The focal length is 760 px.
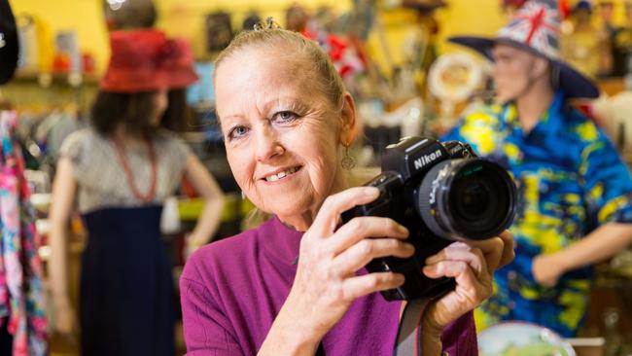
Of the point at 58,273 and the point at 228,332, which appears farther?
the point at 58,273

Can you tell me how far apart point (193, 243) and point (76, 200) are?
1.89 feet

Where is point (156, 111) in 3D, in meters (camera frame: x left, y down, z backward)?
(0.56, -0.23, -2.66)

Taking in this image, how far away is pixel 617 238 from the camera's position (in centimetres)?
206

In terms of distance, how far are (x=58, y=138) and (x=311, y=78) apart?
153 inches

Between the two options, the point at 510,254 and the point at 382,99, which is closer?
the point at 510,254

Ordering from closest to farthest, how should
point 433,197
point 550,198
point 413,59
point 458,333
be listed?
point 433,197 → point 458,333 → point 550,198 → point 413,59

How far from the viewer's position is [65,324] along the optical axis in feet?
8.16

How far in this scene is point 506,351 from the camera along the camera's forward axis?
5.32 ft

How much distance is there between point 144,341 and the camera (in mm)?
2697

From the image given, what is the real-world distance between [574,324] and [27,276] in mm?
1457

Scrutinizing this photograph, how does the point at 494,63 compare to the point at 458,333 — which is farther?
the point at 494,63

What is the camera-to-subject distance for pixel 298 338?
89cm

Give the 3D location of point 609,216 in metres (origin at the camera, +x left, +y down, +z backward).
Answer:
(-0.79, 0.10, -2.05)

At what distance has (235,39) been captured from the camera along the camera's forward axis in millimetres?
1056

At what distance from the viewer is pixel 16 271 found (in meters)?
1.86

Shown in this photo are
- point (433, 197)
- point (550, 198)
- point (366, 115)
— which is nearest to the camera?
point (433, 197)

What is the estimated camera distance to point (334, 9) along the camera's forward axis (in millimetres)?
5562

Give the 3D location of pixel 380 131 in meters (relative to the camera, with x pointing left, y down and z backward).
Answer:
(-0.29, -0.21, -3.43)

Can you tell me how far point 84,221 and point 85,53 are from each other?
338 cm

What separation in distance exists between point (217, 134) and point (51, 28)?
4.04 metres

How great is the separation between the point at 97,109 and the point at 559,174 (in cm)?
154

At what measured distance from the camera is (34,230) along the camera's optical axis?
6.43 feet
